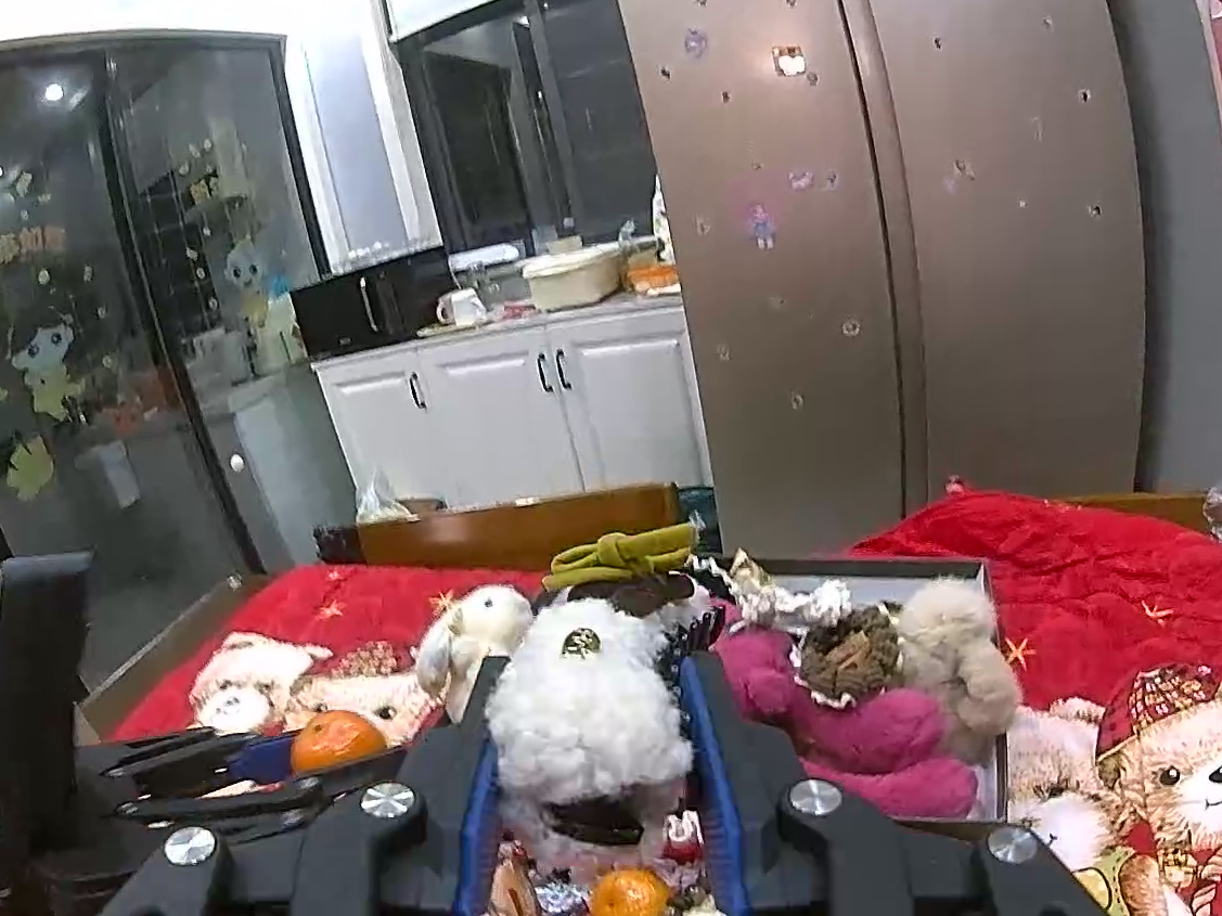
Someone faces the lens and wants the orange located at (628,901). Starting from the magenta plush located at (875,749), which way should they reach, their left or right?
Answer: Right.
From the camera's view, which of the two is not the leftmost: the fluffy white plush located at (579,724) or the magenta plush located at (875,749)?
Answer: The magenta plush.
